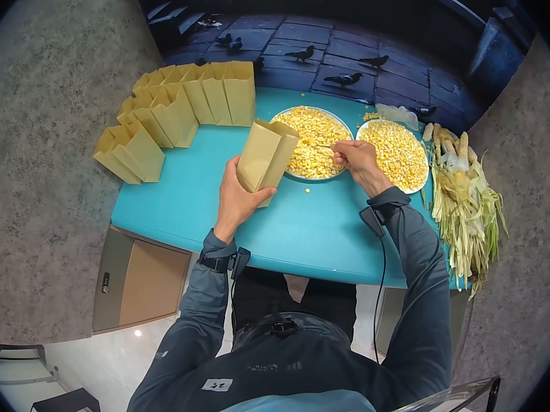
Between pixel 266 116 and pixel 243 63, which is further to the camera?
pixel 266 116

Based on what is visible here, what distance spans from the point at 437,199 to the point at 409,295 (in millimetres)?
331

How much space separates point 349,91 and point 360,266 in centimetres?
54.4

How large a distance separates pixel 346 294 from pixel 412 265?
374 mm

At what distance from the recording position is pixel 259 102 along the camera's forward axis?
637 mm

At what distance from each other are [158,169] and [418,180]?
740 mm

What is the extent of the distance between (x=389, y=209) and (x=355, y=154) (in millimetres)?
138

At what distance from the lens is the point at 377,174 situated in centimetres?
39.3

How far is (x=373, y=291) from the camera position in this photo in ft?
3.658

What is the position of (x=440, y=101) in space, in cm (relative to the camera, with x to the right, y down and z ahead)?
(57.2, -35.7, 48.7)

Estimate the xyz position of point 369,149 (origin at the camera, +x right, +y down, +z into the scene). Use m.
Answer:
(0.213, -0.128, 0.430)

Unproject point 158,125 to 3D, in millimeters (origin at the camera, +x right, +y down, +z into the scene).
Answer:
(-307, -215, 471)

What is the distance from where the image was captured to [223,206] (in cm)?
40.4

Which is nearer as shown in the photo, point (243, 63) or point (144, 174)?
point (243, 63)

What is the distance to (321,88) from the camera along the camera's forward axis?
61.1cm

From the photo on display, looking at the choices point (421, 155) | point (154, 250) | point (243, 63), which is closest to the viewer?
point (243, 63)

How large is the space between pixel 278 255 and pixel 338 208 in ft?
0.615

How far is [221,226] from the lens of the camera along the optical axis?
396 mm

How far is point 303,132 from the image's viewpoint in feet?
1.738

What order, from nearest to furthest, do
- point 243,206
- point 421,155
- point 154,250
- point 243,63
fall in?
point 243,206, point 243,63, point 421,155, point 154,250

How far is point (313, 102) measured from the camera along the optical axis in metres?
0.626

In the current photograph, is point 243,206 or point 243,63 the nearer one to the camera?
point 243,206

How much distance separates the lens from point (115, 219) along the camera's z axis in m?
0.521
